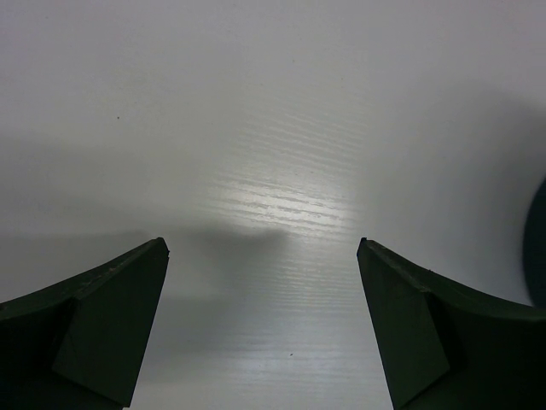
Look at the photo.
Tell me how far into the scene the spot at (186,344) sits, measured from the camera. ~7.1 in
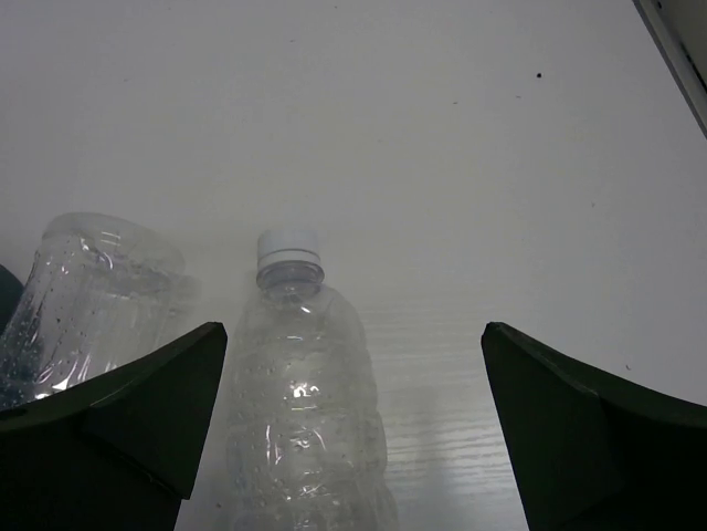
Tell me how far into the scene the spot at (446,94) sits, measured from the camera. ~12.0 in
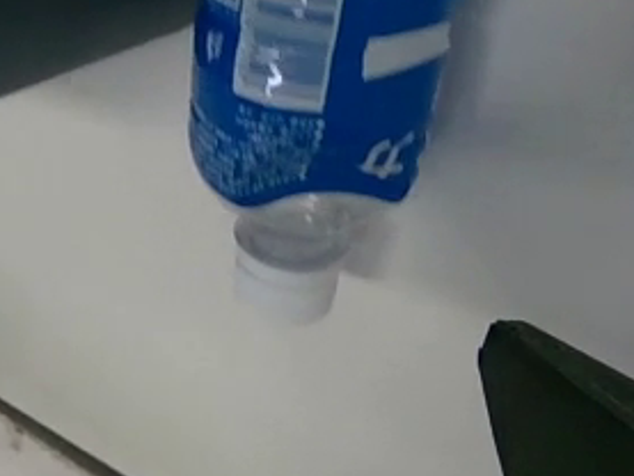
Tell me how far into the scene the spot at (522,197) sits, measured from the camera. ~9.3 in
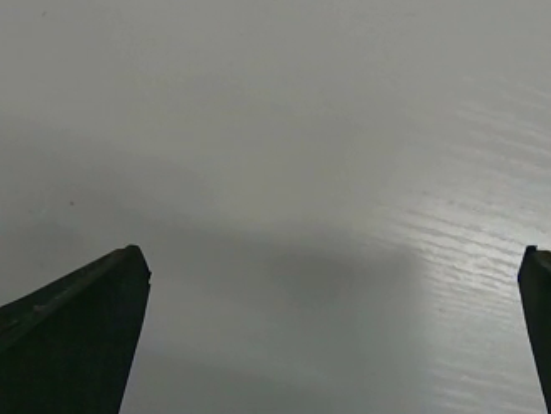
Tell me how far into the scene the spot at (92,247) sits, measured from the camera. ~8.5 in
